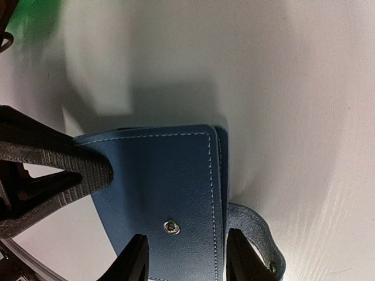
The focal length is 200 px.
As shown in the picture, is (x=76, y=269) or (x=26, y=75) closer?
(x=26, y=75)

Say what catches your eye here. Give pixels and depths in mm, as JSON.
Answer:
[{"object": "card holder", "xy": [158, 175], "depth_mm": 93}, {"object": "snap stud", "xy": [171, 227], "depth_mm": 99}]

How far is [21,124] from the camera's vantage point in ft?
0.26

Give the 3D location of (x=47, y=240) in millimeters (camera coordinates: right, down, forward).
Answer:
(-178, 130, 200)

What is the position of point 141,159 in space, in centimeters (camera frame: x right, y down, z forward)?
(-2.0, 0.9, 9.4)

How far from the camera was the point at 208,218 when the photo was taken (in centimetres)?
9.2

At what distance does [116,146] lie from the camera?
3.76 inches

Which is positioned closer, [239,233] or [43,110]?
[239,233]

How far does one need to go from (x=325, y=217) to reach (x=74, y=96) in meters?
0.17

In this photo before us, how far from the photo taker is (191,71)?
0.09m

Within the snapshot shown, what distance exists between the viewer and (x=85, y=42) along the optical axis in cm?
10.1

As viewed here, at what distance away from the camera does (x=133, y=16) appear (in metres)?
0.09

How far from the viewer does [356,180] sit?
0.249 feet

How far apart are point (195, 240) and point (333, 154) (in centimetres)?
8.2

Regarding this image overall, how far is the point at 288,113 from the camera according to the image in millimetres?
80

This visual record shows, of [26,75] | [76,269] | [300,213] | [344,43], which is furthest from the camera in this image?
[76,269]

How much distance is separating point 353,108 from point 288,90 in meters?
0.04

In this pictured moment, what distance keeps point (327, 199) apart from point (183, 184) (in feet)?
0.25
